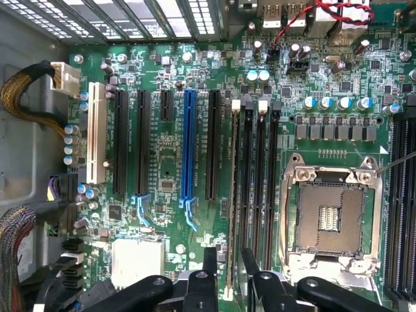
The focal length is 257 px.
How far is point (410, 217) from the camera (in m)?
0.20
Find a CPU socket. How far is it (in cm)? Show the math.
Position in the image: (328, 217)
Edge pixels: (279, 217), (380, 223)
Size in the image = √((380 - 279)² + (223 - 217)²) = 101 px
Real size ≈ 7.8 cm
Distance from the camera = focal length × real size / size in the image = 257 × 7.8 / 101 = 19.8 cm
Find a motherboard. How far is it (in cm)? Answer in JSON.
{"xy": [166, 163], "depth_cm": 22.3}
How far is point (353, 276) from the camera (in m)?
0.20
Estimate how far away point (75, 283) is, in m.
0.23
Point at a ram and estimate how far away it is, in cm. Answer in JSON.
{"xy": [232, 195], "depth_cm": 20.1}
